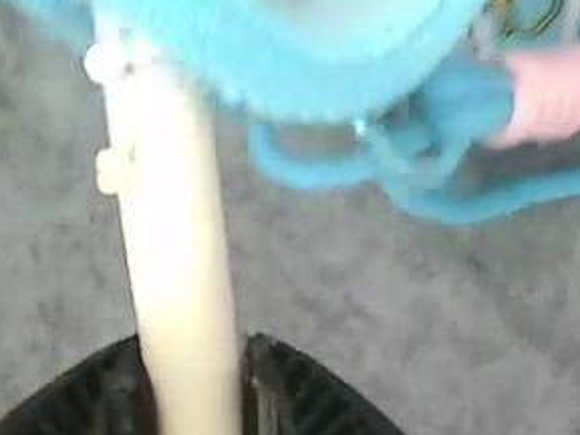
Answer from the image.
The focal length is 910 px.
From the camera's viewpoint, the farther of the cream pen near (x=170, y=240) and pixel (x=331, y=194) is pixel (x=331, y=194).
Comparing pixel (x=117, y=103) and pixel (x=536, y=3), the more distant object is pixel (x=536, y=3).
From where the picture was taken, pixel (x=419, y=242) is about 216 millimetres away.
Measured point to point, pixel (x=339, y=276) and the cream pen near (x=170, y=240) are 107 millimetres apart.
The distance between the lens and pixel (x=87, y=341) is 227 millimetres.
